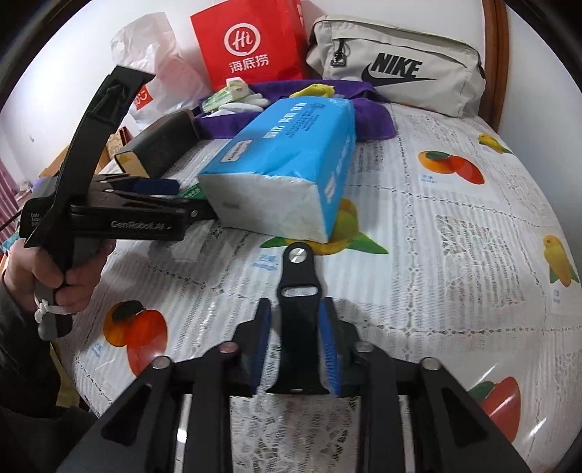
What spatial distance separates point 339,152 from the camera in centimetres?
15.8

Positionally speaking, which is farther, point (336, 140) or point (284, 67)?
point (284, 67)

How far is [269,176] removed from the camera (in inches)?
4.82

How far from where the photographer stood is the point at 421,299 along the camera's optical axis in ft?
0.389

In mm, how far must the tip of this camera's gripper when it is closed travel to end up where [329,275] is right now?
29

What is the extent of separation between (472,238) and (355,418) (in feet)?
0.504

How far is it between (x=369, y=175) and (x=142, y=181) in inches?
8.83

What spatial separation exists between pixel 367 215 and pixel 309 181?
69mm

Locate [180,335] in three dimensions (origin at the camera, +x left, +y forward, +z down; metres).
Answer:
(0.076, 0.127, 0.058)

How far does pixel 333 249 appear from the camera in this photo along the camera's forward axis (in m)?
0.150

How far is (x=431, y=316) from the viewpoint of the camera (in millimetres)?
111

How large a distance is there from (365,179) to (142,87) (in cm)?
55.5

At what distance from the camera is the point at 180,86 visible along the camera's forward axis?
0.379 metres

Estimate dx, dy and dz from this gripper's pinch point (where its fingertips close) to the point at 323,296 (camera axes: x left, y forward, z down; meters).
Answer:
(-0.016, 0.002, -0.008)

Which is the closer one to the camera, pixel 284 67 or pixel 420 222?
pixel 420 222

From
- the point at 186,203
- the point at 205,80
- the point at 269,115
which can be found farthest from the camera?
the point at 205,80

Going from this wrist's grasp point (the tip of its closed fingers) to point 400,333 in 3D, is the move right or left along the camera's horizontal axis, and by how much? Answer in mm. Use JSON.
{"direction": "right", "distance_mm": 58}

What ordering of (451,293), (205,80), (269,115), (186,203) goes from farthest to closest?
(205,80)
(269,115)
(186,203)
(451,293)

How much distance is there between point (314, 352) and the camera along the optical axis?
0.343 feet

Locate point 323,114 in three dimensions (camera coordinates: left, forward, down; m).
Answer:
(-0.023, 0.161, -0.111)

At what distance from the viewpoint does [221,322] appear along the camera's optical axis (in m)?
0.130

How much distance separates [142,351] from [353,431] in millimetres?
145

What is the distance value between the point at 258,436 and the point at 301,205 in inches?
5.24

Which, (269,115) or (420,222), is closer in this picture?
(420,222)

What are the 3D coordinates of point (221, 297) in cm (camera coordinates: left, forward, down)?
(4.9, 14.0, 3.3)

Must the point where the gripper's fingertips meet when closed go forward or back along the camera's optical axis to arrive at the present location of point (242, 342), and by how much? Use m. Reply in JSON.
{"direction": "back", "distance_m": 0.049}

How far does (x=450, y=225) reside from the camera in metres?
0.148
